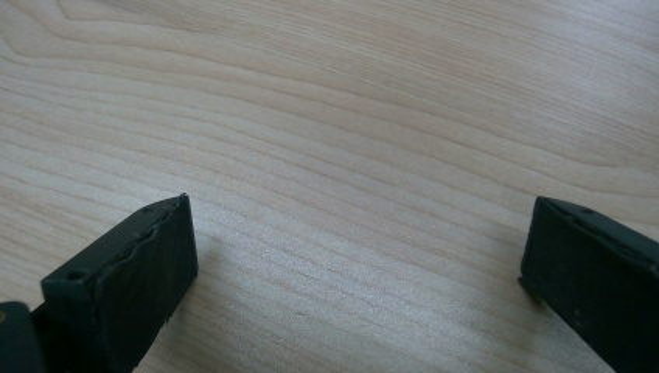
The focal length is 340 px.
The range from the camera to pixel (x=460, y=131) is 11.7 centimetres.
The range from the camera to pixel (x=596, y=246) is 6.4 centimetres.
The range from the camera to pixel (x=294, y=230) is 10.2 centimetres.
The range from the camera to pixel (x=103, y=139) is 11.7 centimetres.
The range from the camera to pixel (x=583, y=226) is 6.8 centimetres.
